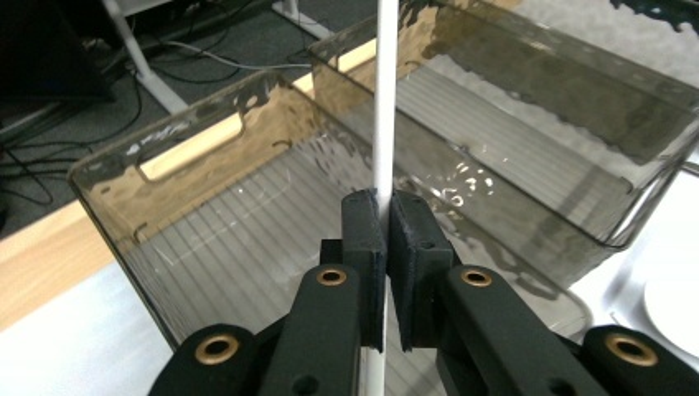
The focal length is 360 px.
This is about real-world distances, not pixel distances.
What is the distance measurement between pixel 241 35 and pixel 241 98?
1.606 meters

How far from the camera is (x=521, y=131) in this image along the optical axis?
0.348 metres

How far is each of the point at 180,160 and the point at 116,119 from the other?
4.627ft

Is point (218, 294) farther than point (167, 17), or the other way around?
point (167, 17)

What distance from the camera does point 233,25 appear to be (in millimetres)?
1716

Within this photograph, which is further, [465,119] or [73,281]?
[465,119]

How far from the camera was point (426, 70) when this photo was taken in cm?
40.4

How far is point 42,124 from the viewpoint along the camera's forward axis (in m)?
1.392

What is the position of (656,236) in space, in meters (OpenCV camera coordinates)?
(0.246, 0.032, 0.281)

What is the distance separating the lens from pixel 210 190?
0.994ft

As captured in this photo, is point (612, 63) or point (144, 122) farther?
point (144, 122)

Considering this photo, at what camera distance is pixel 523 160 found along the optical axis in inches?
12.83

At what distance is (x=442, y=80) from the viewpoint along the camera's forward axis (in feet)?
1.295

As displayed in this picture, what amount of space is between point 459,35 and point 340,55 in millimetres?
130

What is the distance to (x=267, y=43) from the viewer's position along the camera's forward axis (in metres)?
1.639

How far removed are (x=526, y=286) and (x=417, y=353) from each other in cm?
8.1

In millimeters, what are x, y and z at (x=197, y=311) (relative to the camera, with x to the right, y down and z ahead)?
(-105, 79, 247)

